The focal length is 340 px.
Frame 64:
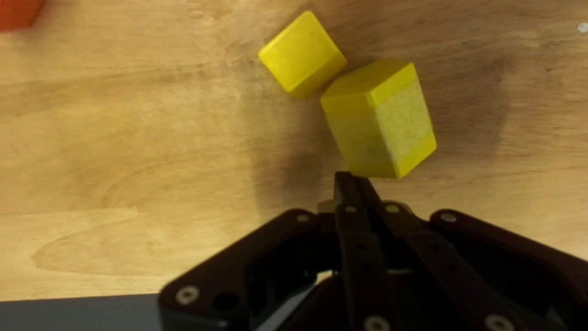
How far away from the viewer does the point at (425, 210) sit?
Around 193 millimetres
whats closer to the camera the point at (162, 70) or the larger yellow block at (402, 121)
The larger yellow block at (402, 121)
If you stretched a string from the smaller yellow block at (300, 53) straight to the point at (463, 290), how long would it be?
Around 104 millimetres
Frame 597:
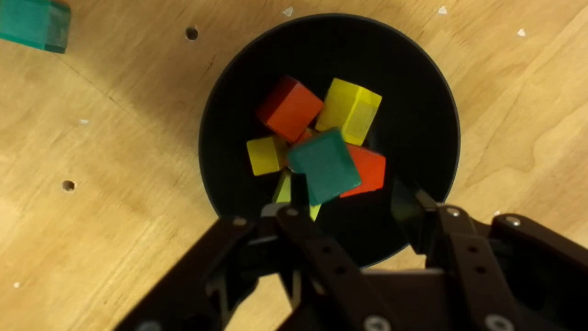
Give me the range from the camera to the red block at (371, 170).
Around 246 millimetres
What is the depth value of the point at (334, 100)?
Around 242 millimetres
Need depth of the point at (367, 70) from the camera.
Around 254 millimetres
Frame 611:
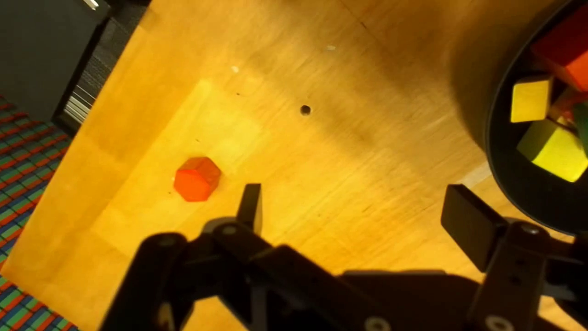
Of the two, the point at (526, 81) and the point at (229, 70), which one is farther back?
The point at (229, 70)
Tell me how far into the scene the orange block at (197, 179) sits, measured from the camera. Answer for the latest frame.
Around 311 millimetres
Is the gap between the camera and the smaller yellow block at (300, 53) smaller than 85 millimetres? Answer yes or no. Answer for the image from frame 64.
No
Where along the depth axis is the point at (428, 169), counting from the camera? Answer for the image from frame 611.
Around 293 millimetres
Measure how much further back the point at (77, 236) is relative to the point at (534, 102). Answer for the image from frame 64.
Around 49 millimetres
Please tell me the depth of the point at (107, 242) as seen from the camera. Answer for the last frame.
Around 424 millimetres
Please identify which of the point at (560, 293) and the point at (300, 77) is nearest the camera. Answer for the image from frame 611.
The point at (560, 293)
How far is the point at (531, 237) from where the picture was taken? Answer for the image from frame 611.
Around 110 millimetres
